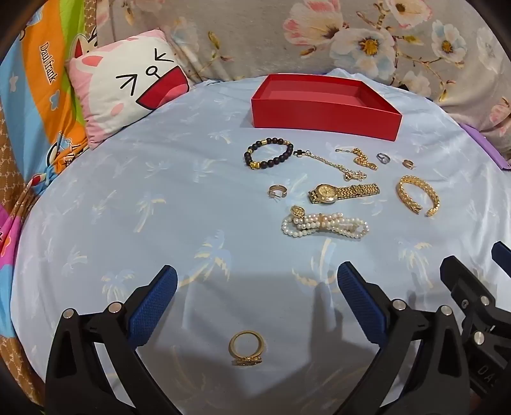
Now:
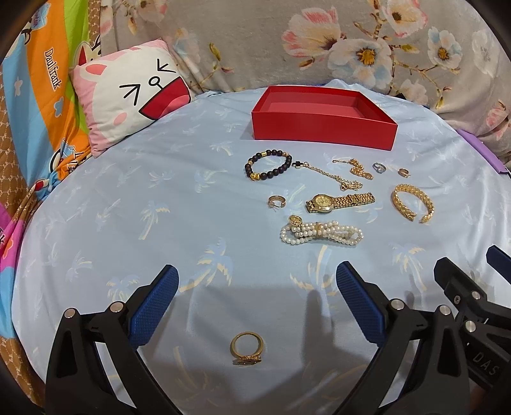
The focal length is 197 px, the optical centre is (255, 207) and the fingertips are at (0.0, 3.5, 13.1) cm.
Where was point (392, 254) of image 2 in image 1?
[398, 249]
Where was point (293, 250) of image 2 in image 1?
[295, 243]
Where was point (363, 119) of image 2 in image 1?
[366, 108]
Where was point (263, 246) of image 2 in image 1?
[264, 239]
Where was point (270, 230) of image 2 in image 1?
[271, 221]
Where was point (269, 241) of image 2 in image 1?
[270, 233]
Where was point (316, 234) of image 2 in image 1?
[320, 226]
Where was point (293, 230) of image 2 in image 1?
[295, 221]
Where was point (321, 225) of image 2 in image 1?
[324, 217]
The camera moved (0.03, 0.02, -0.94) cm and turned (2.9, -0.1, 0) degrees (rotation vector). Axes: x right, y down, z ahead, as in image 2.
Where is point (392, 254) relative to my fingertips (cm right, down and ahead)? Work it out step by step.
Match in image 1: (398, 249)
Lens distortion: too large to triangulate
Estimated depth ~ 13.8 cm
Right of the camera ~ 12.0 cm
Down from the camera ~ 4.1 cm
Offset = (right, down, depth) - fingertips = (12.0, 4.1, 13.8) - (0.0, 3.5, 13.1) = (12.0, 0.6, 0.7) cm
Between the fingers? no
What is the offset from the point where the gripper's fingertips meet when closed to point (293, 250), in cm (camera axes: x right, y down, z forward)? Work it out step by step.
Match in image 1: (295, 243)
Lens distortion: small
Without the rotation = (295, 243) rotated by (-2.9, 0.1, 0) degrees = (296, 253)
Parallax in x = 296 - 293 = 3 px, too small to triangulate
Estimated depth ~ 15.6 cm
Right of the camera = (x - centre x) * depth / focal length = (293 - 255) * 15.6 / 197 = 3.0 cm
Down from the camera = (y - centre y) * depth / focal length = (250 - 207) * 15.6 / 197 = 3.4 cm
Offset = (right, down, depth) - fingertips = (3.0, 3.4, 15.6) - (0.0, 3.5, 13.1) = (3.0, -0.1, 2.5) cm
Between the fingers? no
